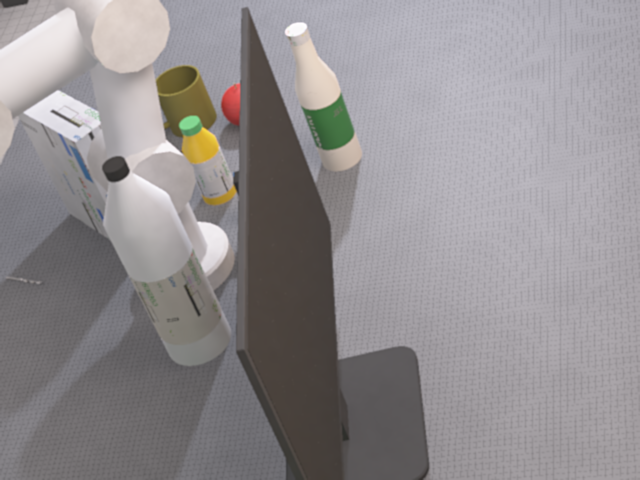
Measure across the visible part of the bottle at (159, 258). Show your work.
True size ≈ 8.5 cm
Endpoints: (129, 274), (190, 243)
Size in pixels = √((190 − 129)² + (274 − 243)²) = 68 px
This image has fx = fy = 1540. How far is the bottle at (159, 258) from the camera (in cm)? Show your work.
Distance = focal length × true size / size in pixels = 1540 × 8.5 / 68 = 192.5 cm
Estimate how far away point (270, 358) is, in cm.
145.0
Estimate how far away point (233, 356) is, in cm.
199.2
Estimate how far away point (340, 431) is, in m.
1.718
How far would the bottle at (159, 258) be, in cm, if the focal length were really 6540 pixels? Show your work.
Distance = focal length × true size / size in pixels = 6540 × 8.5 / 68 = 817.5 cm
